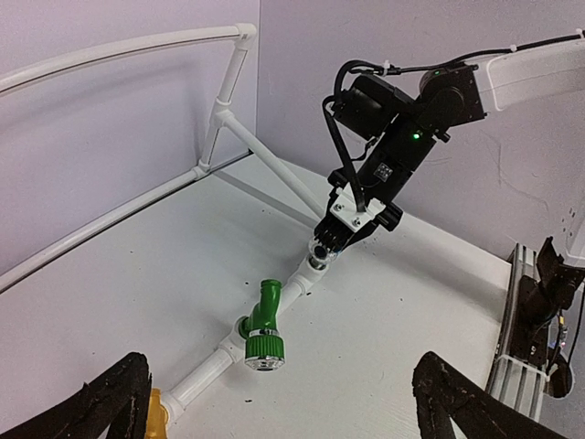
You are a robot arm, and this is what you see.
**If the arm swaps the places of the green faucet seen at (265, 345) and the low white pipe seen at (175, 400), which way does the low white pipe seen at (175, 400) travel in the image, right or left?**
right

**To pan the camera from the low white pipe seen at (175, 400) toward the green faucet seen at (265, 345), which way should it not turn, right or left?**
left

